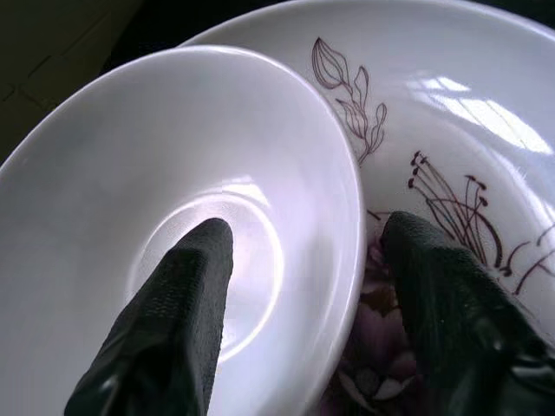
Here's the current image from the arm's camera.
In camera coordinates, the spot at pixel <368, 387> has a depth of 10 cm.
From the viewpoint of this photo, the spot at pixel <290, 190> is 12 cm away.
In this photo, of the spot at pixel <42, 57> and the spot at pixel <294, 113>, the one closer to the camera is the spot at pixel <294, 113>.
